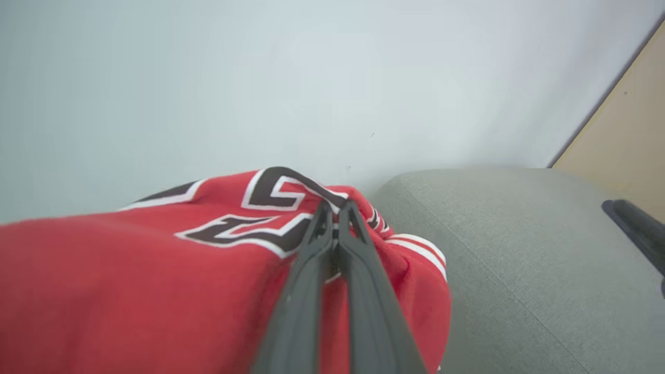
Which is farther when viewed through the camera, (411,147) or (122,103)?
(411,147)

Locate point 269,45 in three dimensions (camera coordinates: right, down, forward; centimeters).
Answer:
(-10.0, -20.9, 39.1)

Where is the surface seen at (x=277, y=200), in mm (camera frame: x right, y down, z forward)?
(-25, 10, 116)

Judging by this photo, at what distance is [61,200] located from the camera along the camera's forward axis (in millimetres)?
387

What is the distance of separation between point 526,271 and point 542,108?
801mm

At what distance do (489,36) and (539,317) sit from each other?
582 millimetres

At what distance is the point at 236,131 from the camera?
17.80 inches

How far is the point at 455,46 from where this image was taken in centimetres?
55.1

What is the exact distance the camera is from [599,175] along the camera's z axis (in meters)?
1.143

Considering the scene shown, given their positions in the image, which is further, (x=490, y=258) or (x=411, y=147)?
(x=411, y=147)

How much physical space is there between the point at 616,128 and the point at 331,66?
1.435 meters

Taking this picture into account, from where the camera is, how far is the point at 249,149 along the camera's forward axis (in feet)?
1.593

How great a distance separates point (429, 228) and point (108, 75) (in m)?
0.541

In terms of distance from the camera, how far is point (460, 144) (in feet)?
2.606

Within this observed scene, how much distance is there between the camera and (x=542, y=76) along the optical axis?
76.8 centimetres

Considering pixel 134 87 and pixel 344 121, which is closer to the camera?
pixel 134 87

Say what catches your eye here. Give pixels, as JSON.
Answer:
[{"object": "tan panel", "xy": [623, 135]}]

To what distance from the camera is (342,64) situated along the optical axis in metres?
0.463
